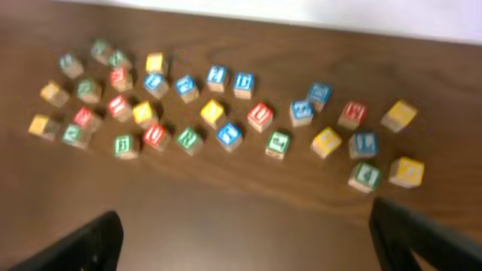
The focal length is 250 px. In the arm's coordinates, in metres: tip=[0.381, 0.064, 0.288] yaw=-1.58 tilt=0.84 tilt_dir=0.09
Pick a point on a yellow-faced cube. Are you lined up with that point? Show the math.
Yellow-faced cube: at (327, 141)
Going straight down, the gripper lands at: (261, 235)
Error right in the picture ≈ 0.104 m
Error up in the picture ≈ 0.131 m
Picture right, in the arm's axes = (cos(yaw), sin(yaw)) = (cos(-1.58), sin(-1.58)) = (-0.009, -1.000)
Picture up, in the arm's axes = (-sin(yaw), cos(yaw)) = (1.000, -0.009)
Move = error right · picture right + error up · picture up = 0.104 · (-0.009, -1.000) + 0.131 · (1.000, -0.009) = (0.130, -0.105) m
Goal = tip + move = (0.381, 0.064) + (0.130, -0.105) = (0.511, -0.041) m
Distance to move = √(0.130² + (-0.105)²) = 0.167 m
Lined up (within 0.02 m)? 0.167 ≥ 0.02, so no
